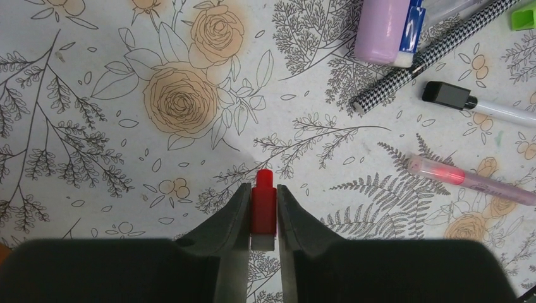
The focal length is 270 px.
Question: Lateral offset, tool tip to the pink pen at (x=425, y=167)? Measure in centimeters. Tell me briefly.
Answer: Just about 11cm right.

Question: find the forward offset of the pink pen at (x=425, y=167) from the fingertips along the gripper's pointing direction
Measure in centimeters. Tell me briefly.
Answer: Approx. 3cm.

